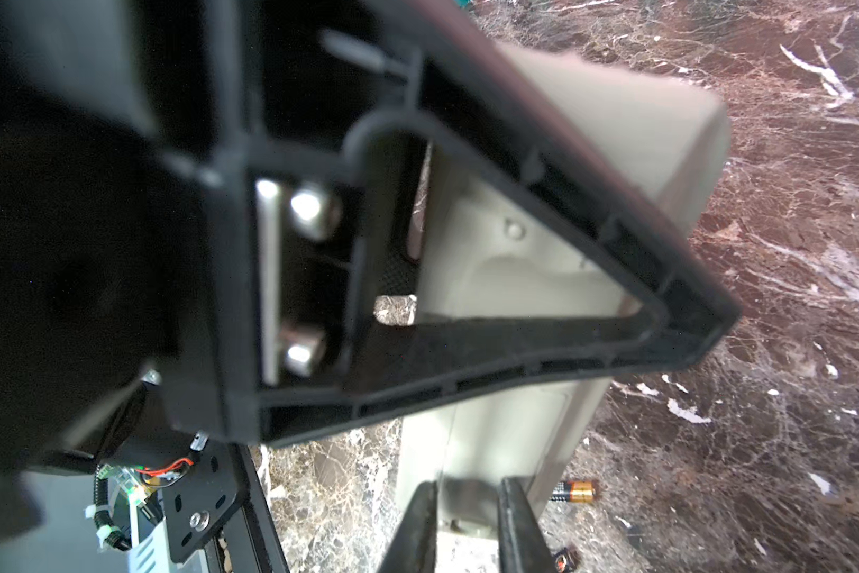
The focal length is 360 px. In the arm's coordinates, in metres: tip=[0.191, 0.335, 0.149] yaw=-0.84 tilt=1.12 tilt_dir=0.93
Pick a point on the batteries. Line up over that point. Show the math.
Batteries: pixel (576, 492)
Where the gripper would land: (460, 499)
Error right in the image ≈ 0.016 m
Error up in the image ≈ 0.018 m
Image right, in the arm's axes = (cos(yaw), sin(yaw)) = (cos(-0.84), sin(-0.84)) = (0.667, -0.745)
Image up, in the arm's axes = (-sin(yaw), cos(yaw)) = (0.745, 0.667)
Move = error right × image right + error up × image up = 0.016 × (0.667, -0.745) + 0.018 × (0.745, 0.667) = (0.024, 0.000) m
Target = tip + move = (0.191, 0.335) + (0.024, 0.000) = (0.215, 0.335) m
Length of the move = √(0.024² + 0.000²) = 0.024 m
Lined up before moving (within 0.02 m)? 0.024 ≥ 0.02, so no
